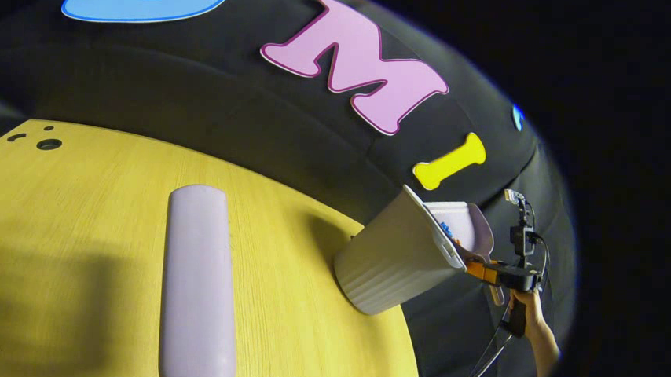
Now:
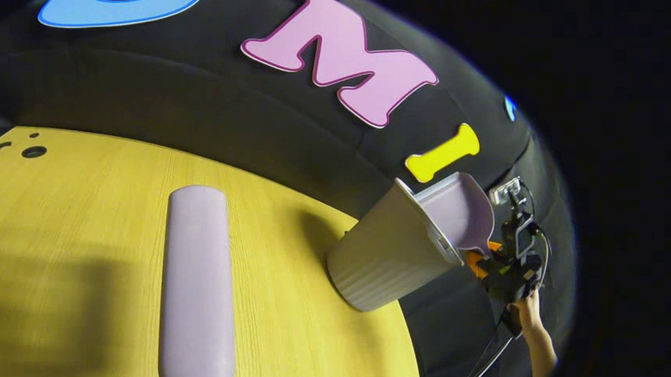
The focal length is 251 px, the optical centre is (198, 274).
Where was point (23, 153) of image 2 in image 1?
[38, 145]
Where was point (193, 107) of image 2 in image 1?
[208, 107]
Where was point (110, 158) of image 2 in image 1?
[123, 154]
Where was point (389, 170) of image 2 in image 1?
[397, 177]
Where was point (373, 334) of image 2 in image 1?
[377, 337]
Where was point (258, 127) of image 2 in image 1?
[271, 130]
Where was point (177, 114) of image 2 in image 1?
[192, 114]
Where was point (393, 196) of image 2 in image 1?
[400, 202]
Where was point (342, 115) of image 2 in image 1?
[354, 121]
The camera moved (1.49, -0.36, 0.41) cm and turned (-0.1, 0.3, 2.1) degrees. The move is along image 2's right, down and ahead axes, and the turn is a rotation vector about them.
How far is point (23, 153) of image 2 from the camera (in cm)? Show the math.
Match in image 1: (38, 145)
Lens distortion: too large to triangulate
Depth ≈ 37.4 cm
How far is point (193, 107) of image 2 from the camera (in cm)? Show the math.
Match in image 1: (208, 107)
Lens distortion: too large to triangulate
Depth ≈ 41.6 cm
